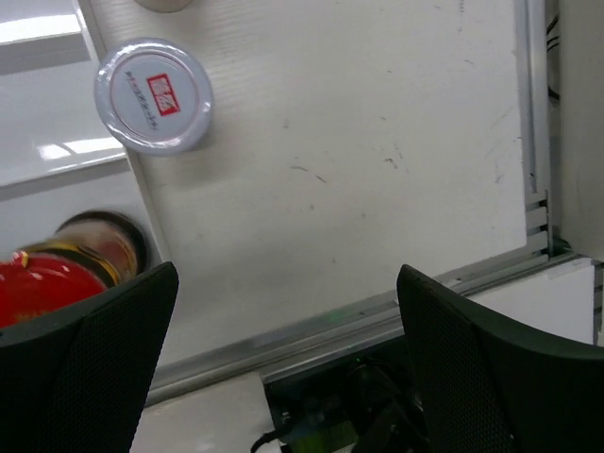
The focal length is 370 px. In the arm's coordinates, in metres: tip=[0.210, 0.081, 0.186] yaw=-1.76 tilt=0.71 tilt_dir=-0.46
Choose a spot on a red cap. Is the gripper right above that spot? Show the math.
Red cap: at (41, 283)
Going straight down, the gripper lands at: (248, 208)
Offset right in the image ≈ -0.105 m
Offset up in the image ≈ -0.011 m
Image right, in the arm's axes = (cos(yaw), sin(yaw)) = (cos(-1.76), sin(-1.76)) = (-0.188, -0.982)
Image up, in the arm's axes = (-sin(yaw), cos(yaw)) = (0.982, -0.188)
Move = offset right × image right + offset up × image up = -0.105 × (-0.188, -0.982) + (-0.011) × (0.982, -0.188) = (0.009, 0.105) m
Target = tip + move = (0.210, 0.081) + (0.009, 0.105) = (0.219, 0.186) m
Length of the move = √(0.009² + 0.105²) = 0.105 m
Lined up (within 0.02 m)? 0.105 ≥ 0.02, so no
